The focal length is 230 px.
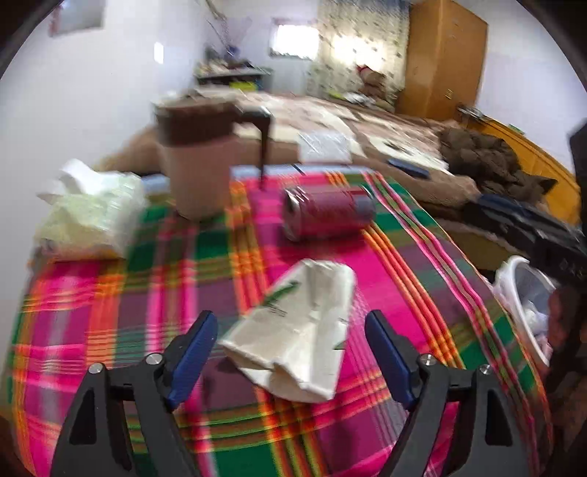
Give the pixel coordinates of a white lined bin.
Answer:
(521,290)

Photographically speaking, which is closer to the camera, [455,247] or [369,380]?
[369,380]

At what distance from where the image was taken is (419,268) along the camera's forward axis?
0.700 feet

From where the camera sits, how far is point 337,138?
369 millimetres

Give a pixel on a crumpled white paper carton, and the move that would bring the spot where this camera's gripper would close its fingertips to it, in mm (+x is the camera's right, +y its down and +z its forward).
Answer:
(294, 330), offset (3, 12, 2)

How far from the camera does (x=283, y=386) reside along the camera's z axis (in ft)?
0.375

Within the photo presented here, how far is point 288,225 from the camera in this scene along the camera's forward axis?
217 mm

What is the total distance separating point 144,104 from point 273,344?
1764 millimetres

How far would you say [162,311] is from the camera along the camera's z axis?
0.508ft

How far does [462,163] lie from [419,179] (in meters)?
0.371

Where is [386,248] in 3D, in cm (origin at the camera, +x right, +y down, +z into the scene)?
(10.5, -0.6, 23.1)

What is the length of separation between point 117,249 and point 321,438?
0.232m

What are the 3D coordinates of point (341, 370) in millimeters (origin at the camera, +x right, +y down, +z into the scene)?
(36, 80, 140)

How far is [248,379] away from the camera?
13.0 centimetres

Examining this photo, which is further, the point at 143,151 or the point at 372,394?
the point at 143,151

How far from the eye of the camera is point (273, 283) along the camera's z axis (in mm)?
187

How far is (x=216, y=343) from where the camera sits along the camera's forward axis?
14.5cm

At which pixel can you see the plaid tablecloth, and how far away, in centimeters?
(128,293), 16.0 centimeters

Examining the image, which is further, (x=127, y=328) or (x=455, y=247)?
(x=455, y=247)

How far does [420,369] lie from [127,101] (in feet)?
5.550

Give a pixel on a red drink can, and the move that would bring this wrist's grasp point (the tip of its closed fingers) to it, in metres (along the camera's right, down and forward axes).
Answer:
(326, 216), offset (0.033, -0.069, 0.069)
